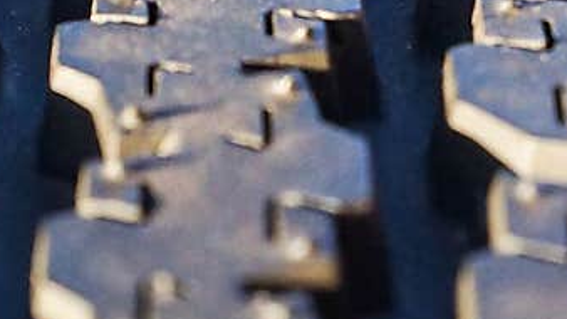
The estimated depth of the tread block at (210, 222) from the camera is 22 cm.
